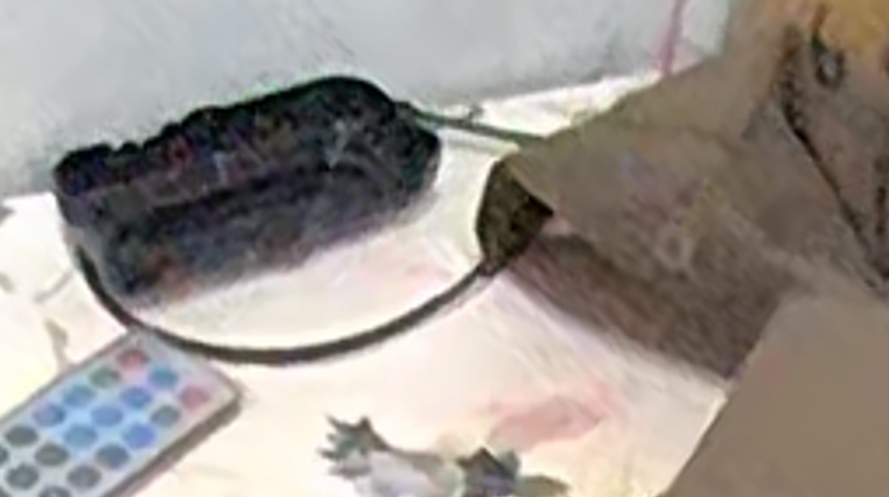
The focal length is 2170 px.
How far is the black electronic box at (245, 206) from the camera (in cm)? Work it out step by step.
Edges: (69, 241), (438, 136)
True size ≈ 10.8 cm
Size in the image = √((438 − 69)² + (241 − 136)²) = 384 px
Depth = focal length × true size ÷ size in the image = 2170 × 10.8 ÷ 384 = 61.0 cm
